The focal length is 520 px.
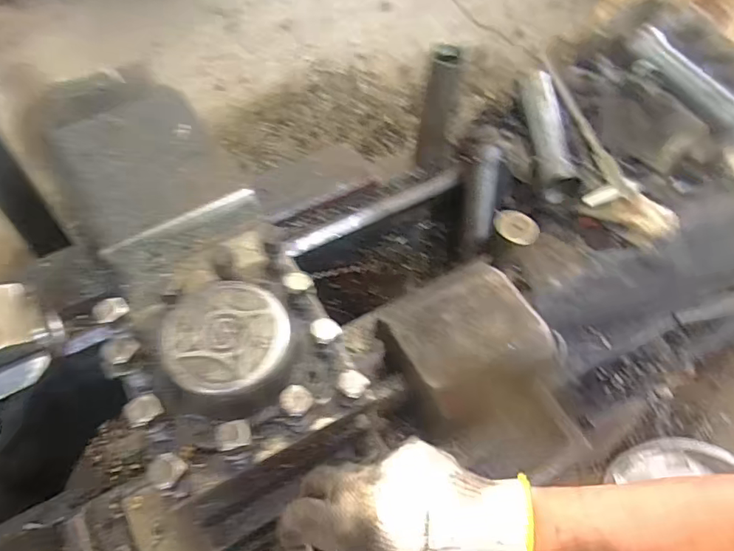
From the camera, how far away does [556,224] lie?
2.316ft

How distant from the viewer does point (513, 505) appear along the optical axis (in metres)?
0.308

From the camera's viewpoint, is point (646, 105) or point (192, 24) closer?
point (646, 105)

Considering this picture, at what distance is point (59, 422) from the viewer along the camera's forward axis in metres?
0.647

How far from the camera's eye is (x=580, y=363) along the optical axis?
730 mm

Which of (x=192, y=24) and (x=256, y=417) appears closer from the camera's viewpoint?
(x=256, y=417)

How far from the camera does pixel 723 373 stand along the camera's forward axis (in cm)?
145.5

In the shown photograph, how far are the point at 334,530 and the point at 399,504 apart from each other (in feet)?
0.130

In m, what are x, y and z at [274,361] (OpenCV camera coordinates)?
(-0.061, 0.057, 0.343)

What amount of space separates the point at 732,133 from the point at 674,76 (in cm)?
10.8

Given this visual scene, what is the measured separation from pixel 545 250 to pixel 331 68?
1378 millimetres

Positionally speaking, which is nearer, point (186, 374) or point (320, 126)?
point (186, 374)

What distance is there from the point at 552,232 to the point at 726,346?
1031 millimetres

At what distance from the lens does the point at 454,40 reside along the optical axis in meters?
2.174

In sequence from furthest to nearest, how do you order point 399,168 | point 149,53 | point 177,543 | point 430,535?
1. point 149,53
2. point 399,168
3. point 177,543
4. point 430,535

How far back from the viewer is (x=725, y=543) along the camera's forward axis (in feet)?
0.935

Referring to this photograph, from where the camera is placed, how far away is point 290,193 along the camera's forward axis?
0.705 metres

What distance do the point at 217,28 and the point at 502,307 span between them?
2154 millimetres

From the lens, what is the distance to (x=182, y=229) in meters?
0.597

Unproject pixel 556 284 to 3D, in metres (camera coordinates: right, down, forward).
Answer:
(0.229, 0.011, 0.640)

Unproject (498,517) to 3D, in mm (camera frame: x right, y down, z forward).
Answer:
(75, 138, 303)

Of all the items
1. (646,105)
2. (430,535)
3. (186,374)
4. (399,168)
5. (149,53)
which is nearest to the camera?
(430,535)

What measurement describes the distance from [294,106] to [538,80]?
1261 mm
